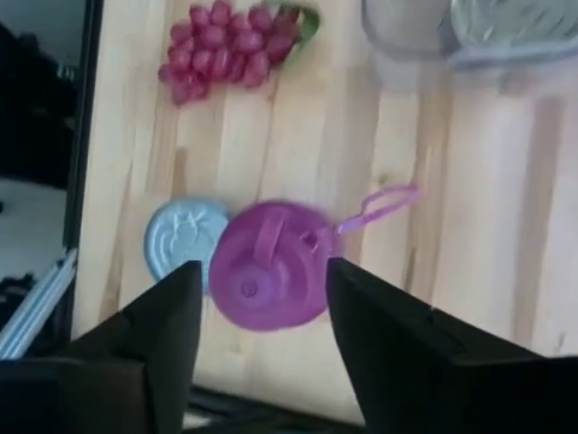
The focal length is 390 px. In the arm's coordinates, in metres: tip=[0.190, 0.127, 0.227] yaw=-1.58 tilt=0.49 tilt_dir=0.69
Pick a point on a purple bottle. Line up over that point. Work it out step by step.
Purple bottle: at (281, 240)
Going straight down, the gripper lands at: (305, 261)
Gap right in the image ≈ -0.009 m
Gap up in the image ≈ 0.008 m
Image right, in the arm's axes = (cos(yaw), sin(yaw)) = (cos(-1.58), sin(-1.58)) = (-0.009, -1.000)
Image up, in the arm's axes = (-sin(yaw), cos(yaw)) = (1.000, -0.009)
Move = gap right · image right + gap up · image up = -0.009 · (-0.009, -1.000) + 0.008 · (1.000, -0.009) = (0.008, 0.009) m
New position = tip + move = (0.190, 0.127) + (0.008, 0.009) = (0.198, 0.136) m
Length of the move = √(0.008² + 0.009²) = 0.012 m
Lined up before the move (within 0.02 m)? 0.012 < 0.02, so yes
